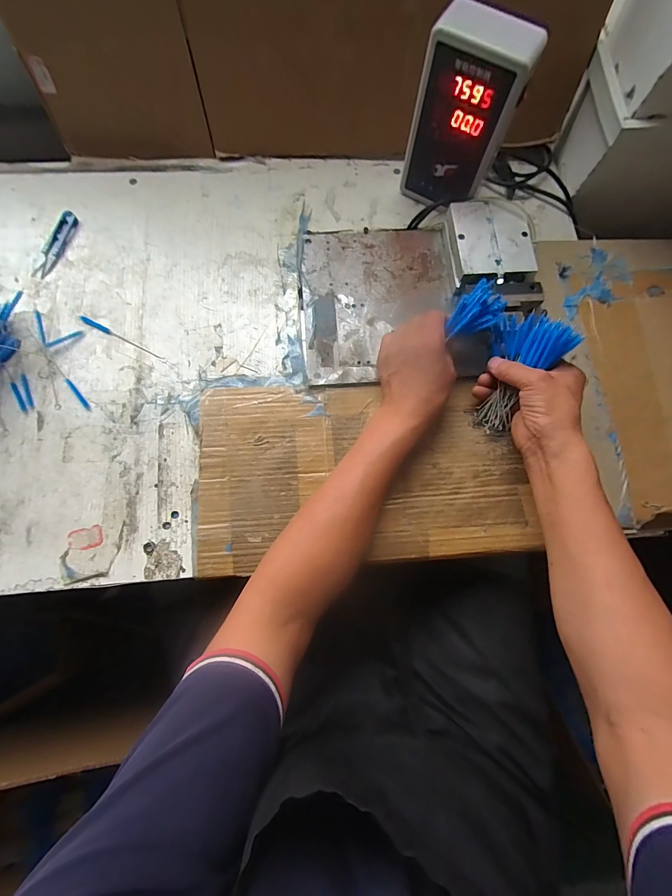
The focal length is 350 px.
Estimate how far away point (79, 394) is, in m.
0.42
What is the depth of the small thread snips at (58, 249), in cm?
47.6
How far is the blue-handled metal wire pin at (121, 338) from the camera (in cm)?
45.0
